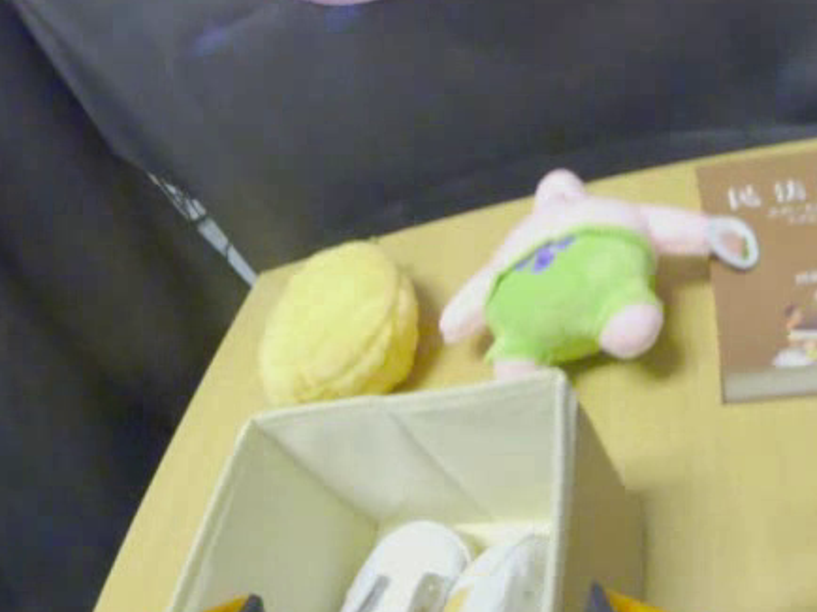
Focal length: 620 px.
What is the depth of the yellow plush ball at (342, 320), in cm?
56.0
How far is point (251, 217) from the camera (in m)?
0.933
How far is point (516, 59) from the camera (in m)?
0.644
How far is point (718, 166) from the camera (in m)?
0.520
